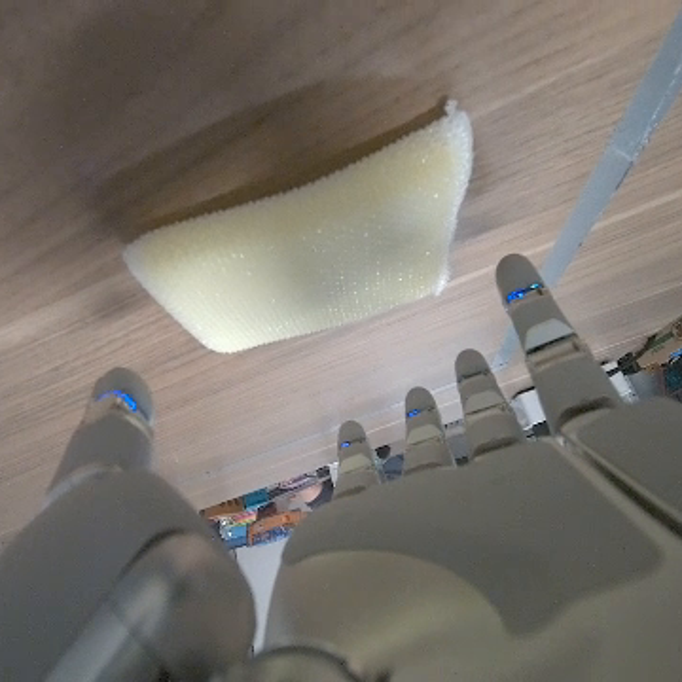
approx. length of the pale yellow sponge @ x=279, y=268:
10.6 cm
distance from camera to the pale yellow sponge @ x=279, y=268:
14.0 cm
